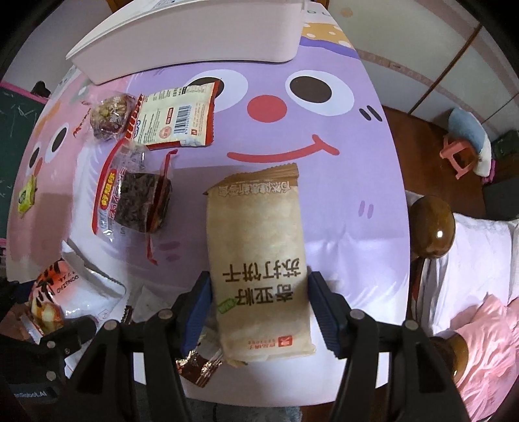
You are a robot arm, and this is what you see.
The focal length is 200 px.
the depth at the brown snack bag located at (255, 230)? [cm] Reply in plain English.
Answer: The brown snack bag located at (255, 230) lies at roughly 11.4 centimeters from the camera.
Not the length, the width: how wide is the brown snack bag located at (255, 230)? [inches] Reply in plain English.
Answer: The real width of the brown snack bag located at (255, 230) is roughly 2.2 inches.
